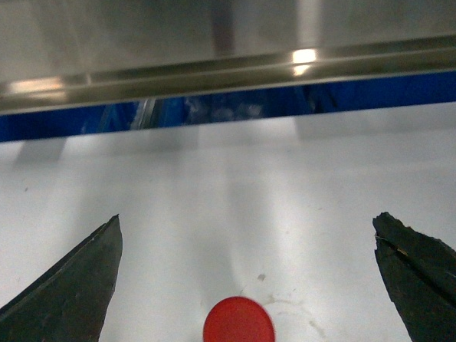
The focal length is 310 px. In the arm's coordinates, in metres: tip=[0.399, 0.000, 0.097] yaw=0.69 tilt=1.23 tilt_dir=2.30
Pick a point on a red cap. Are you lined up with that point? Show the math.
Red cap: at (239, 321)
Going straight down, the gripper lands at: (255, 308)
Offset right in the image ≈ -0.009 m
Offset up in the image ≈ -0.006 m
Image right, in the arm's axes = (cos(yaw), sin(yaw)) = (cos(0.69), sin(0.69)) = (0.771, 0.637)
Image up, in the arm's axes = (-sin(yaw), cos(yaw)) = (-0.637, 0.771)
Move = offset right · image right + offset up · image up = -0.009 · (0.771, 0.637) + (-0.006) · (-0.637, 0.771) = (-0.003, -0.010) m
Target = tip + move = (0.399, 0.000) + (-0.003, -0.010) = (0.396, -0.010) m
Distance to move = √((-0.003)² + (-0.010)²) = 0.010 m
Lined up (within 0.02 m)? 0.010 < 0.02, so yes
